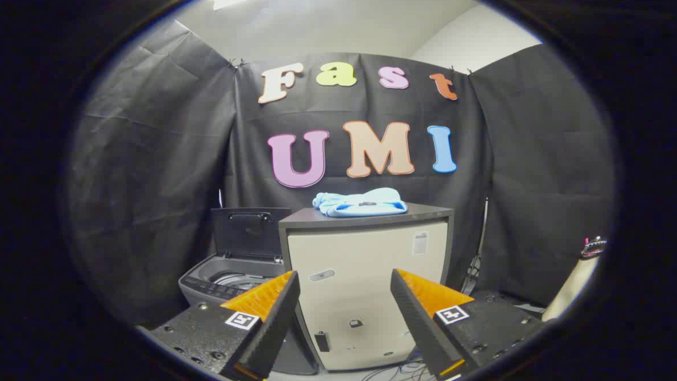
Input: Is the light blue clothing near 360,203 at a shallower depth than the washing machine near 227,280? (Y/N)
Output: Y
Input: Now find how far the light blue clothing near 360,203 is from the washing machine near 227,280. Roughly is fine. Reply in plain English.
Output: Measured point to point, the washing machine near 227,280 and the light blue clothing near 360,203 are 586 mm apart.
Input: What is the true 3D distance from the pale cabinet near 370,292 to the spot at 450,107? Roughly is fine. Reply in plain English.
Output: The direct distance between the pale cabinet near 370,292 and the spot at 450,107 works out to 1248 mm.
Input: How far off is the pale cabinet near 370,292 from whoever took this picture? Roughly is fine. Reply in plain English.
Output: Looking through the camera, the pale cabinet near 370,292 is about 366 mm away.
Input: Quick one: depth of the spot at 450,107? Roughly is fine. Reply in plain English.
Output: The estimated depth of the spot at 450,107 from the camera is 948 mm.
